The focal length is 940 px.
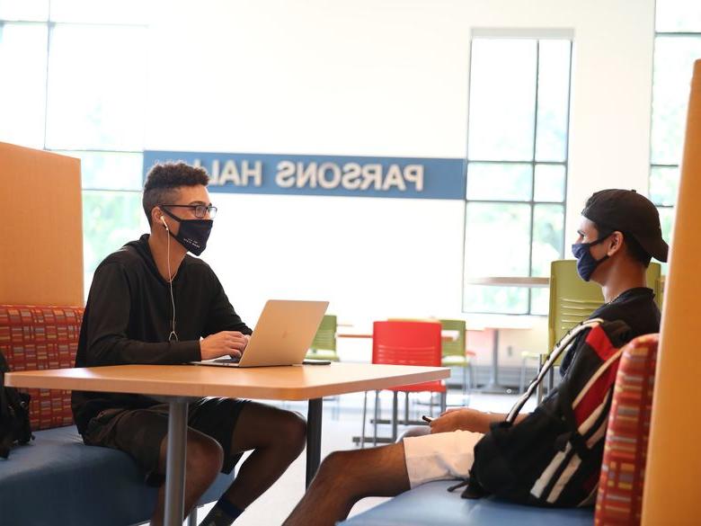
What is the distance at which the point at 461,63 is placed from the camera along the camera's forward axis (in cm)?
1128

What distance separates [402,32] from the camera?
11375mm

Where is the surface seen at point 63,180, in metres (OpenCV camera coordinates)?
(-1.13, -0.33, 3.70)

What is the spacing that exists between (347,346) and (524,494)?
371 inches

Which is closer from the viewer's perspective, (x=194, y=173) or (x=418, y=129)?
(x=194, y=173)

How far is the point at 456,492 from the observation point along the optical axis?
2059 millimetres

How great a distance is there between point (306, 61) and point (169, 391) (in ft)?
32.5

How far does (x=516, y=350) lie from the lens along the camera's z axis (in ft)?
36.1

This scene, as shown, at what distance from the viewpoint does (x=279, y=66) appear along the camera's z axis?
37.7 ft

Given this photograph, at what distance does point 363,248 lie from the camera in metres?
11.3

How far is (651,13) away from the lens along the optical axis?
1104 cm

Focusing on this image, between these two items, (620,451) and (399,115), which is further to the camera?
(399,115)

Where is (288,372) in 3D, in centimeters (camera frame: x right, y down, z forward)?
(-16, 28, 238)

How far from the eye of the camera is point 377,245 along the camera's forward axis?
1127 centimetres

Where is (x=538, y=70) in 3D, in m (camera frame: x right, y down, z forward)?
(2.28, -2.33, 11.36)

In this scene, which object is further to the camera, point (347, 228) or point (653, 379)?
point (347, 228)

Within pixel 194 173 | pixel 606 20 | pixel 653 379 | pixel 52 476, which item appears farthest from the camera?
pixel 606 20

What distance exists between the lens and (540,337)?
36.0 feet

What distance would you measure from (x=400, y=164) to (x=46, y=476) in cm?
913

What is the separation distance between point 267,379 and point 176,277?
40.4 inches

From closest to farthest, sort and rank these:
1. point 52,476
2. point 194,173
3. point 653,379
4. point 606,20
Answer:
1. point 653,379
2. point 52,476
3. point 194,173
4. point 606,20

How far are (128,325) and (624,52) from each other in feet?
31.2

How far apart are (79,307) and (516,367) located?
318 inches
